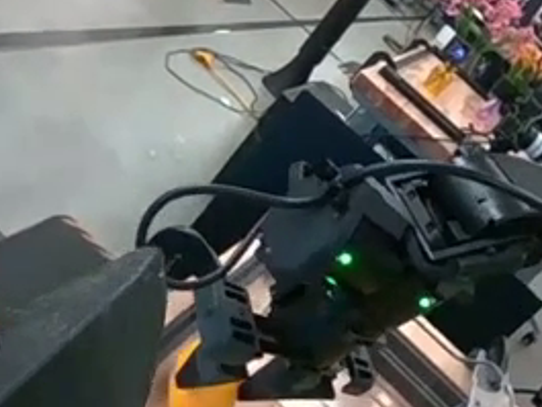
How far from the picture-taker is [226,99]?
10.308 ft

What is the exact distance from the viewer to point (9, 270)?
1642mm

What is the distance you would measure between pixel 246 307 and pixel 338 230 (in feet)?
0.314

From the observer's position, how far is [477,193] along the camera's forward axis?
41.0 cm

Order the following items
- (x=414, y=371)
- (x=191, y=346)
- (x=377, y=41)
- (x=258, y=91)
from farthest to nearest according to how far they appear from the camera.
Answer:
(x=377, y=41), (x=258, y=91), (x=414, y=371), (x=191, y=346)

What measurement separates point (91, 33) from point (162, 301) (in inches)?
113.67

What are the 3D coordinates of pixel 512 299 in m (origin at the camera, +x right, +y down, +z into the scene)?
(0.620, 0.246, 1.680)

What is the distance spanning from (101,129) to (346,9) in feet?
4.929

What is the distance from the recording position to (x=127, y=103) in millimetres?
2580

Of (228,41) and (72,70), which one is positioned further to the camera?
(228,41)

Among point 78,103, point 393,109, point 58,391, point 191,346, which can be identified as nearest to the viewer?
point 58,391

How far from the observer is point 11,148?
6.570 feet

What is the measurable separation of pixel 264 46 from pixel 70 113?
1.876 meters

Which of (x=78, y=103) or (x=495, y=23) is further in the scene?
(x=78, y=103)

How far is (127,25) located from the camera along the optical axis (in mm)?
3048

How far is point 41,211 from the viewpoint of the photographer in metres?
1.889

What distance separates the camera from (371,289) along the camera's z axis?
0.419 metres

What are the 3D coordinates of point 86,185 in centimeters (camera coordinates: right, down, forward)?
(-56.7, -5.9, 208.8)

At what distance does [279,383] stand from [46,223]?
4.743 feet

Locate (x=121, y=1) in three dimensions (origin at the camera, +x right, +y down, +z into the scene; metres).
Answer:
(-0.724, -0.988, 3.221)

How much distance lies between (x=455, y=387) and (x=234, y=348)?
462 mm

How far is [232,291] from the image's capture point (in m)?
0.451

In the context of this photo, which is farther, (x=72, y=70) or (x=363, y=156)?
(x=72, y=70)
